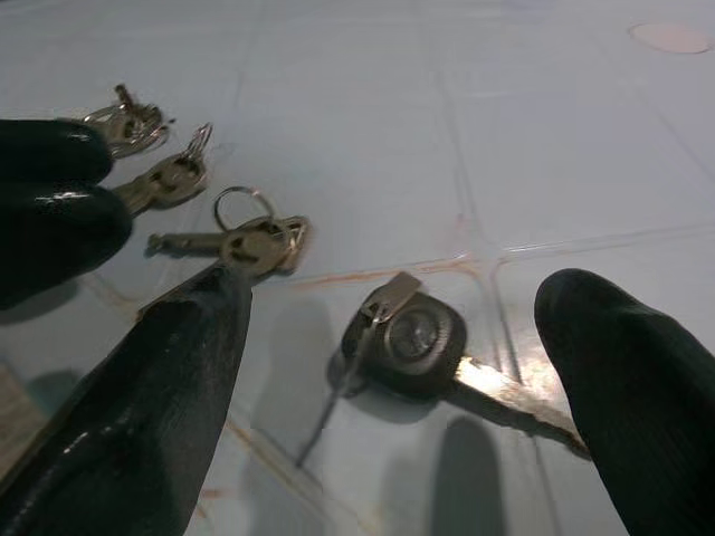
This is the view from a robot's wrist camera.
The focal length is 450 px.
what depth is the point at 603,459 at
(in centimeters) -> 7.9 cm.
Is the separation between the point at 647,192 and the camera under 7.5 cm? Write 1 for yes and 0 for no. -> 0
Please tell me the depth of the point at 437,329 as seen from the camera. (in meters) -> 0.120 m.
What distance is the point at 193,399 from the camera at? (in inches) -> 2.7 in.
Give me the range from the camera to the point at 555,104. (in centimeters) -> 21.6 cm.
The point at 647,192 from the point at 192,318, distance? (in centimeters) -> 17.4 cm.
